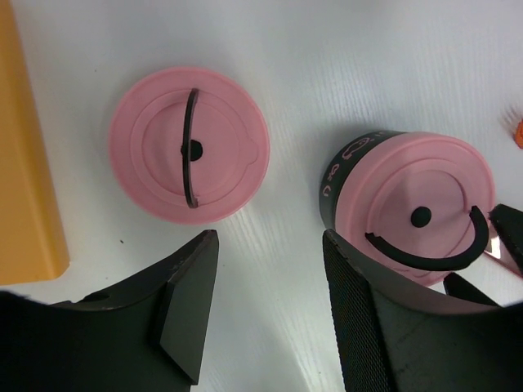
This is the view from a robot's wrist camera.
Q1. For someone facing the camera, would it be right to tell them the pink lid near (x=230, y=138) is on their right compared to the orange bar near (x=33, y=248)?
A1. no

Q2. In the camera image, which side of the orange bar, right or left, is the one farther from the gripper?
A2. left

